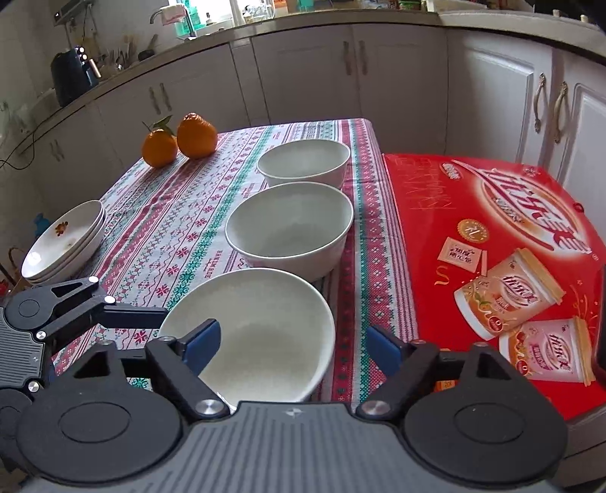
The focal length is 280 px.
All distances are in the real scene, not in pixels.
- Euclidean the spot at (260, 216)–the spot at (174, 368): 214 millimetres
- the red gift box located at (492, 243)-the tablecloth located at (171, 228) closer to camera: the red gift box
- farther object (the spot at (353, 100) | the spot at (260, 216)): the spot at (353, 100)
